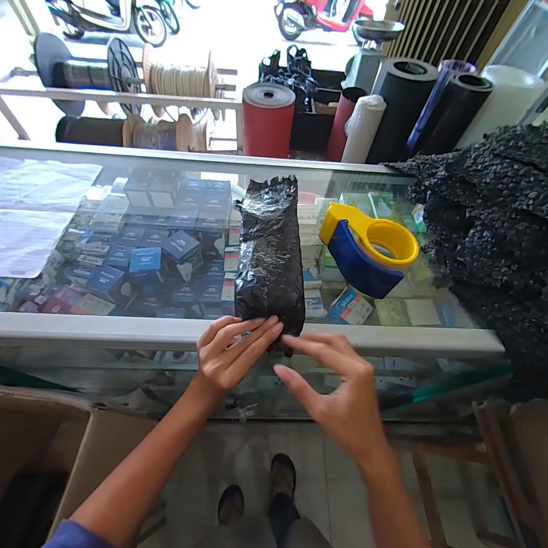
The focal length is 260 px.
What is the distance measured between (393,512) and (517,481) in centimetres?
54.1

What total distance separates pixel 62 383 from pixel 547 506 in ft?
3.383

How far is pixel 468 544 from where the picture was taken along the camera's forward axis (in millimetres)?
1155

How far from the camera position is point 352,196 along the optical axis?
1.972ft

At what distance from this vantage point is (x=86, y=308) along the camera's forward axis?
0.457 metres

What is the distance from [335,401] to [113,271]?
42.3cm

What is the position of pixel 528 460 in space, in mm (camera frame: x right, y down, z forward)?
(462, 338, 476)

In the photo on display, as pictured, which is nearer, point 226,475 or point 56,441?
point 56,441

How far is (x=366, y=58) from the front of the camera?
1.416m

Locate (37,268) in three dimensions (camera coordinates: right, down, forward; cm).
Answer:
(-32.8, -0.8, 36.4)

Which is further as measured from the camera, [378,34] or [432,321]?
[378,34]

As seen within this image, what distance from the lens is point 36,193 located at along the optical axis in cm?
44.5

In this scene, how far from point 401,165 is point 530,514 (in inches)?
28.06

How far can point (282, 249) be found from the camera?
33.1 cm

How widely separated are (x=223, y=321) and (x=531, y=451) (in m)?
0.608

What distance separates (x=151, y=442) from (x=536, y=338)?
1.620 feet

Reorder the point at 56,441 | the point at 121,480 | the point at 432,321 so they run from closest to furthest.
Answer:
1. the point at 121,480
2. the point at 432,321
3. the point at 56,441

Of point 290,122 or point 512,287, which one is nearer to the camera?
point 512,287

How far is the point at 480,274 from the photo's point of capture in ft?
1.296

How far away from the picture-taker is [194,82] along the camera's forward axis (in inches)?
46.64

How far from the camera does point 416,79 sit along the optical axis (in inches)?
44.13

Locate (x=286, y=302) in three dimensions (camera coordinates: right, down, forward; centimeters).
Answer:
(1.4, 3.1, 28.9)

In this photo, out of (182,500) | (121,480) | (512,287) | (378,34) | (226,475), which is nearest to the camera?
(121,480)
